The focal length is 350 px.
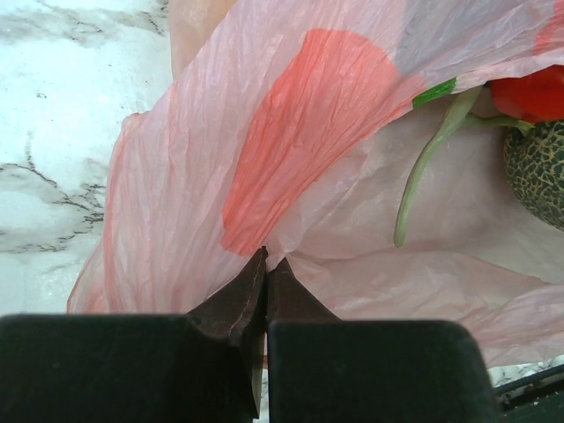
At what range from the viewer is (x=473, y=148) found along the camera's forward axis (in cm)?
23.2

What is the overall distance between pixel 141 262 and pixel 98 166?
5.1cm

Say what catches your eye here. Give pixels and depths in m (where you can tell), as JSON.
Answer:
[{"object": "glossy red fruit", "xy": [533, 92]}, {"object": "green netted round fruit", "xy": [539, 171], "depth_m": 0.202}, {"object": "pale green stem", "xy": [422, 167], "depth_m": 0.221}]

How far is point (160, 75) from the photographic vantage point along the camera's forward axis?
16.7 cm

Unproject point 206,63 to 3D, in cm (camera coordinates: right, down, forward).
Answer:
(-3.6, -7.0, 15.8)

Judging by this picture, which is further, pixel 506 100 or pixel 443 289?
pixel 443 289

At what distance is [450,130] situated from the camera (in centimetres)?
22.0

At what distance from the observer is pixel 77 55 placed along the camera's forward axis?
156 millimetres

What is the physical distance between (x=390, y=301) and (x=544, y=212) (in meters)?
0.110

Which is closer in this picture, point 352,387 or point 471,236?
point 352,387

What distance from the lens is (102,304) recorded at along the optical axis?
169 mm

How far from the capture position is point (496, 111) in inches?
8.89

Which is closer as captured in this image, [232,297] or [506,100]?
[232,297]

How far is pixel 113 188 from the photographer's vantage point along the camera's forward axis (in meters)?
0.166

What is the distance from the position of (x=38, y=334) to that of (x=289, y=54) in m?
0.149

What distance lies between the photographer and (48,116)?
0.157 m

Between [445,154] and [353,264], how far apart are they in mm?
95

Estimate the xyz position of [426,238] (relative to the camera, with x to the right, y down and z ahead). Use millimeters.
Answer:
(98, 16, 238)
